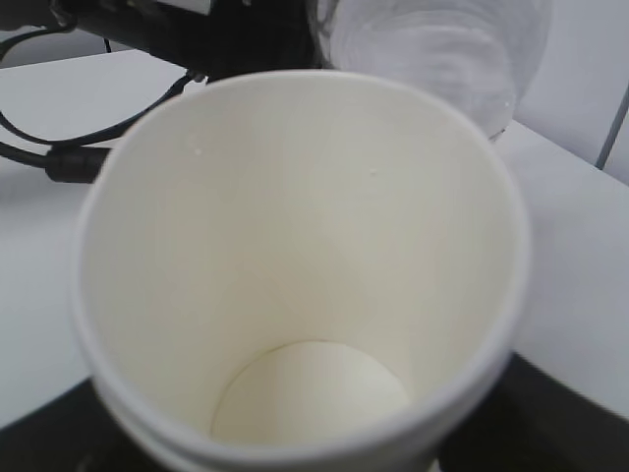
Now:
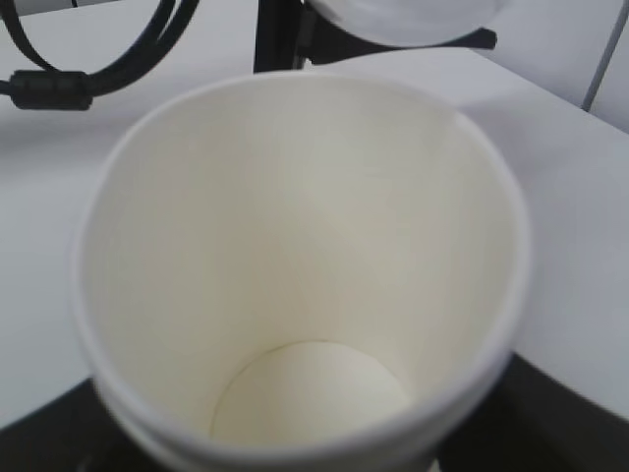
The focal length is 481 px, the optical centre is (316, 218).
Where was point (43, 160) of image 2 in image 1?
[67, 204]
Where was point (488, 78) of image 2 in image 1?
[502, 134]
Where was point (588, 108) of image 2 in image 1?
[601, 167]
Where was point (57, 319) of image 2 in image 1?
[70, 367]
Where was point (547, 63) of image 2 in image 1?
[560, 122]
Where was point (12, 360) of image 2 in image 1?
[24, 408]
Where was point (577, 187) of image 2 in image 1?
[589, 250]
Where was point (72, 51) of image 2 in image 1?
[100, 96]
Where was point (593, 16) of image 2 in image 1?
[605, 80]
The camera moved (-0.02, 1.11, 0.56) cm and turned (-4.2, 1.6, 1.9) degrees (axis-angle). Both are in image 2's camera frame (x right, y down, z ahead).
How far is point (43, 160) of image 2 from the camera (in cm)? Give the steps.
Same point in image 1: (67, 204)
Lens distortion: small
Corrected for the turn = (67, 204) rotated by (4.2, -1.6, -1.9) degrees = (48, 177)
Disparity in y = 177 - 160 = 17 px
Pixels from centre = 177 - 218 = -41 px
Depth = (focal length · move down - pixels from centre · move ahead) / disparity = (481 · 1.11 - (-41) · 0.56) / 17 = (533.91 - (-22.96)) / 17 = 556.87 / 17 = 32.8 cm
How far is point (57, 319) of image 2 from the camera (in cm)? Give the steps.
Same point in image 1: (70, 367)
Lens distortion: small
Corrected for the turn = (70, 367) rotated by (4.2, -1.6, -1.9) degrees = (63, 339)
Disparity in y = 339 - 319 = 20 px
Pixels from centre = 339 - 218 = 121 px
Depth = (focal length · move down - pixels from centre · move ahead) / disparity = (481 · 1.11 - 121 · 0.56) / 20 = (533.91 - 67.76) / 20 = 466.15 / 20 = 23.3 cm
